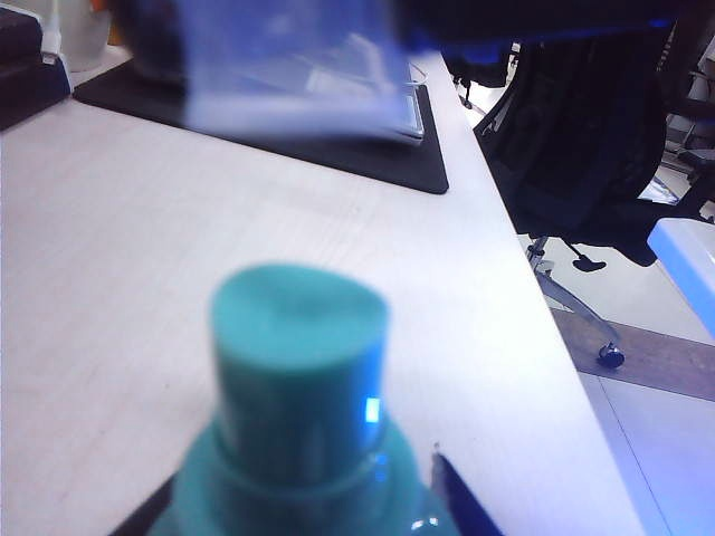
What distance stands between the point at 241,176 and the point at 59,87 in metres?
0.13

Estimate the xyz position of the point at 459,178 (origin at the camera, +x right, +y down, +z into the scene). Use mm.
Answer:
(72, -71, 394)

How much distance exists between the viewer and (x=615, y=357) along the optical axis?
130.8 cm

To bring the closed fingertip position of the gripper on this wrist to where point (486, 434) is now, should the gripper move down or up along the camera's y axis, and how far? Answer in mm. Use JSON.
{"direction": "down", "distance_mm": 24}

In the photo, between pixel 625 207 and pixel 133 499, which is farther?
pixel 625 207

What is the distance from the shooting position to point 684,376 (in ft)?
4.39

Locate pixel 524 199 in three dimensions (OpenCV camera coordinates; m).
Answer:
(0.322, -0.143, 1.038)

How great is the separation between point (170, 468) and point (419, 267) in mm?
162

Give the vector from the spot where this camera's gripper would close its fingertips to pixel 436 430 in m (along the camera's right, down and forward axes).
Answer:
(0.034, 0.021, 0.089)

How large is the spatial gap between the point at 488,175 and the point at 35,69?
31.6cm

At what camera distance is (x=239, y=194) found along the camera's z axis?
0.940 feet

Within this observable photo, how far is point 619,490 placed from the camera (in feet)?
0.60

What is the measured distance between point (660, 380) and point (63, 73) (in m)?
1.42

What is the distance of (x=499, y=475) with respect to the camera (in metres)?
0.18

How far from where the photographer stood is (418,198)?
34.3 centimetres

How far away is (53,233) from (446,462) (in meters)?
0.19

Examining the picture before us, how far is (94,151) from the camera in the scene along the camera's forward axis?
28.5 cm

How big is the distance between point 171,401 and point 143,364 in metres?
0.02

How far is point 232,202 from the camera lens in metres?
0.28

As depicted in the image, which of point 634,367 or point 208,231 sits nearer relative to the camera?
point 208,231

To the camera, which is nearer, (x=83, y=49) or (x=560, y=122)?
(x=83, y=49)

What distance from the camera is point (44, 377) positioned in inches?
6.36

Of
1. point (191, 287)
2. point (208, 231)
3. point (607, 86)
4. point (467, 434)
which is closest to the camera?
point (467, 434)

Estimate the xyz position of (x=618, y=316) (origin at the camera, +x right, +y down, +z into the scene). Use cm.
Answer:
(72.5, 13.6, 147.1)

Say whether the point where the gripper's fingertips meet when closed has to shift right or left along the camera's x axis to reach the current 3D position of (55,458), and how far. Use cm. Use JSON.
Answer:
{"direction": "left", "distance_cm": 7.8}

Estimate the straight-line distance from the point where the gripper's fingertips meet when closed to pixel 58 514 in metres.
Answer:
0.08

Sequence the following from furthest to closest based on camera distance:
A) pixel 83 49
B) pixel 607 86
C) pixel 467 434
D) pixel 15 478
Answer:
pixel 607 86
pixel 83 49
pixel 467 434
pixel 15 478
